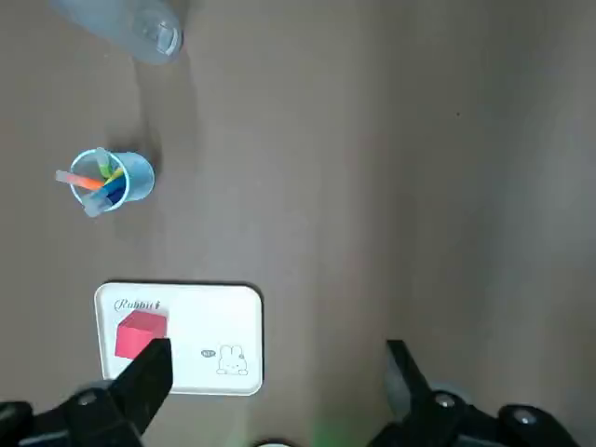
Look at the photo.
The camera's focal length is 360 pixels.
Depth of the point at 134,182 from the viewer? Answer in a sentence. The estimated depth of the point at 134,182 from the camera is 21.8 inches.
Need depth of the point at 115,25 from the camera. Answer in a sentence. Seen from the camera, the point at 115,25 lies at a depth of 16.5 inches.
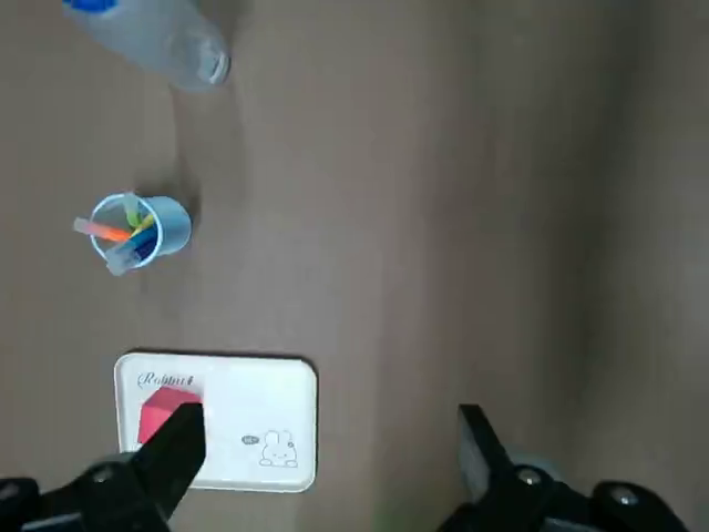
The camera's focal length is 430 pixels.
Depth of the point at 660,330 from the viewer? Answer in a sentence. The estimated depth of the point at 660,330 from the camera is 24.1 inches.
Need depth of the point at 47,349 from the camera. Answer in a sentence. Seen from the camera, the point at 47,349 lies at a depth of 25.4 inches.
